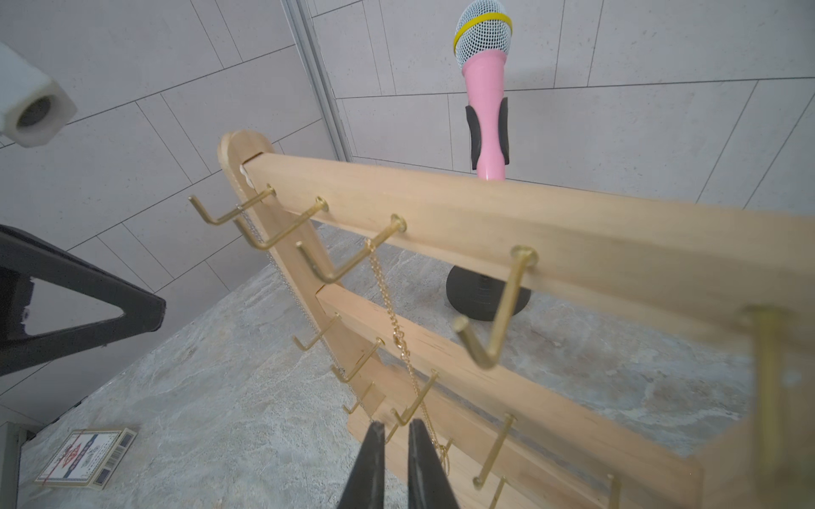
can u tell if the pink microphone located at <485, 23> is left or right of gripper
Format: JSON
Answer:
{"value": "right"}
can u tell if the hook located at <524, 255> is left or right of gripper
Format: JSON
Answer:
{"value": "right"}
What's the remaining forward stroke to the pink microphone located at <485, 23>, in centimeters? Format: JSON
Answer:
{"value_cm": 24.3}
